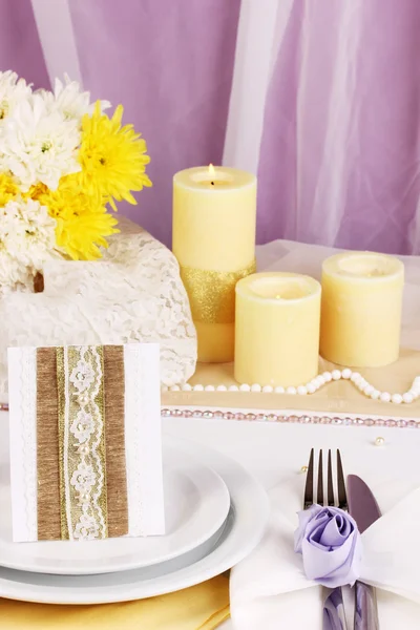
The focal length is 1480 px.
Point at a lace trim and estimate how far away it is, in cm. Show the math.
Position in the image: (83, 443)
Opposite edges: (83, 347), (85, 538)
Apparent span = √((85 − 83)² + (538 − 347)²) = 191 px
Actual span ≈ 12.0 cm
Distance = focal length × actual span ÷ apparent span = 1480 × 12.0 ÷ 191 = 93.0 cm
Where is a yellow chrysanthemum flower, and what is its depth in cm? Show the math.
Position in the image: (111, 158)
Opposite edges: (98, 103), (129, 203)
Apparent span = √((129 − 98)² + (203 − 103)²) = 105 px
Actual span ≈ 8.6 cm
Distance = focal length × actual span ÷ apparent span = 1480 × 8.6 ÷ 105 = 121.2 cm
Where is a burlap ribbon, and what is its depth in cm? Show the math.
Position in the image: (81, 442)
Opposite edges: (79, 348), (83, 539)
Apparent span = √((83 − 79)² + (539 − 348)²) = 191 px
Actual span ≈ 12.0 cm
Distance = focal length × actual span ÷ apparent span = 1480 × 12.0 ÷ 191 = 93.0 cm
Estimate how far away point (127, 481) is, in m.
0.941
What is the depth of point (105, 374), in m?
0.927
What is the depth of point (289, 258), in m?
1.443
